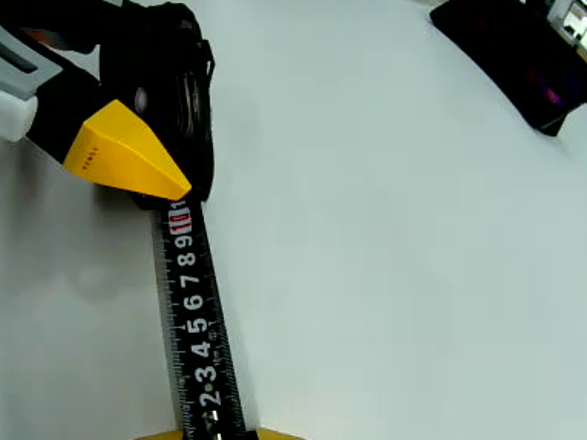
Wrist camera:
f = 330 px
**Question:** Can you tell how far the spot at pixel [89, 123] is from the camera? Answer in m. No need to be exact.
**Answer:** 0.08 m.

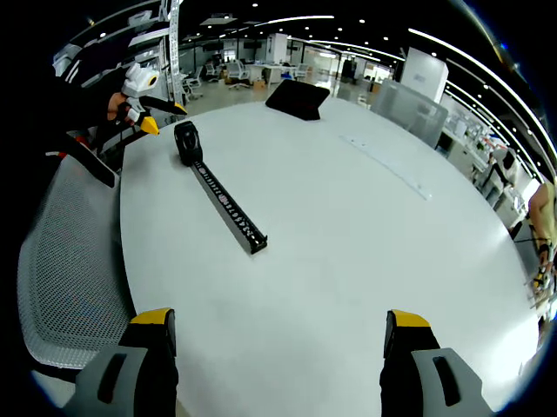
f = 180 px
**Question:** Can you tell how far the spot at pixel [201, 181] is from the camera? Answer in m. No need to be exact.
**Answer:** 0.31 m.

